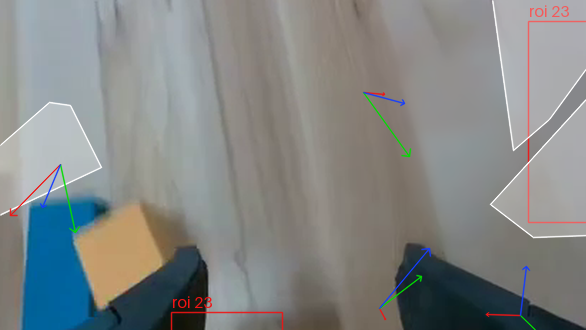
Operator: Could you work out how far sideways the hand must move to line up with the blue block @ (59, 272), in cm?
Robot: My estimate is 8.8 cm to the left.
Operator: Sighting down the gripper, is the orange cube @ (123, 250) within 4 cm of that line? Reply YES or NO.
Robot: NO
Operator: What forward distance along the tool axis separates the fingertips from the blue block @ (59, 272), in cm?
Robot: 6.2 cm in the pointing direction.
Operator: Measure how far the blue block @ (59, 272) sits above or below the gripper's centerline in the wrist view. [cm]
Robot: I'd say 3.6 cm down.
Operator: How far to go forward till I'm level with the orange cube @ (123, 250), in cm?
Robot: I'd say 4.8 cm.
